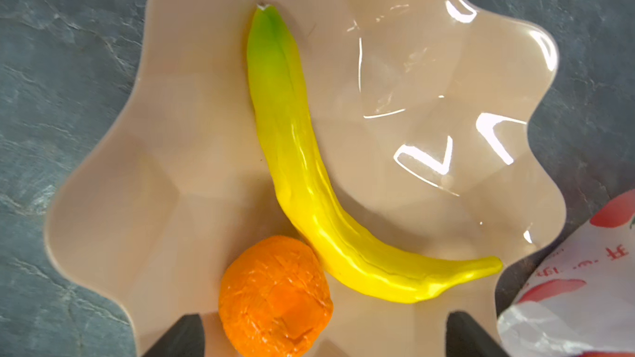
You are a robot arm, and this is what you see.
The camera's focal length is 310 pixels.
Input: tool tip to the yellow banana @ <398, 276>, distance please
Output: Roughly 3.9 in.
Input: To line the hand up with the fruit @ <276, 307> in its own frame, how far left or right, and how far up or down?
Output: Left: 0.7 in, down: 1.6 in.
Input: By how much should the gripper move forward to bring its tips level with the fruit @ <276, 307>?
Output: Roughly 1.6 in.
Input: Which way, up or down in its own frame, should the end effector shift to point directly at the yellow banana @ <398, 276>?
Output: Down.
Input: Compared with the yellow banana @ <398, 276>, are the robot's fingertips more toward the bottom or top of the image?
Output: Bottom.
